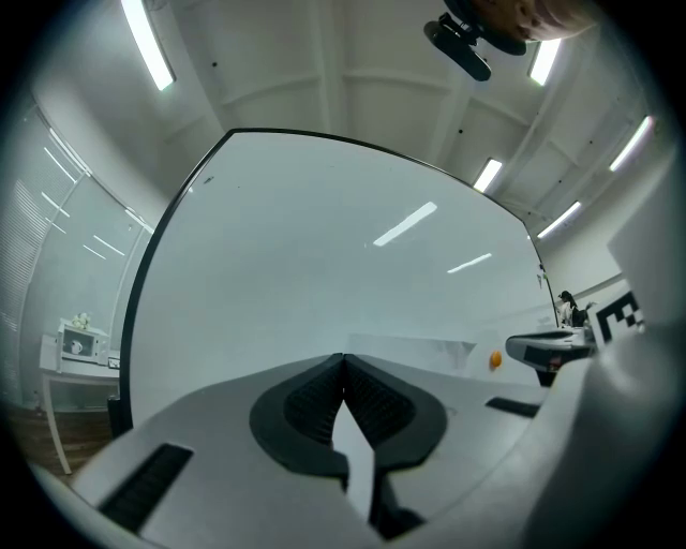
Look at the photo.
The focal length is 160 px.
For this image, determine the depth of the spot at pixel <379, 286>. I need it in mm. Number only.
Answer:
209
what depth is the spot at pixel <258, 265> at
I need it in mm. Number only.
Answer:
183
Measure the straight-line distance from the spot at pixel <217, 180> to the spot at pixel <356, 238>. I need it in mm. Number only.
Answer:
264
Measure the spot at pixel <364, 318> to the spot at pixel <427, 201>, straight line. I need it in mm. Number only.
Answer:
300
